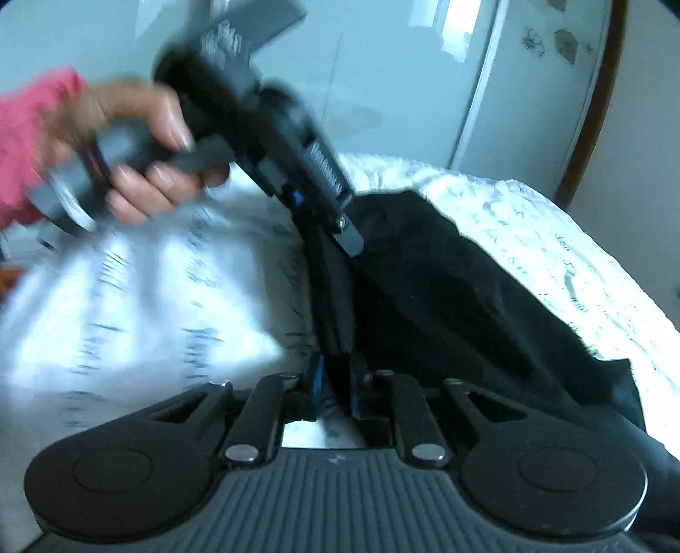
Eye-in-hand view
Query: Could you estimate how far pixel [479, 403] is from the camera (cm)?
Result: 7.9 cm
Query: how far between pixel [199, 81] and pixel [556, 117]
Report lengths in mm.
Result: 1628 mm
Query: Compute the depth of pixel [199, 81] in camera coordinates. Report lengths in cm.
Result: 10.3 cm
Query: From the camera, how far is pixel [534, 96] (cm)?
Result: 97.3 cm
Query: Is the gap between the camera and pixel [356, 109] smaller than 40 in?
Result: yep
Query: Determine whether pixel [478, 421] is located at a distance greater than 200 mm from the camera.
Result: nope
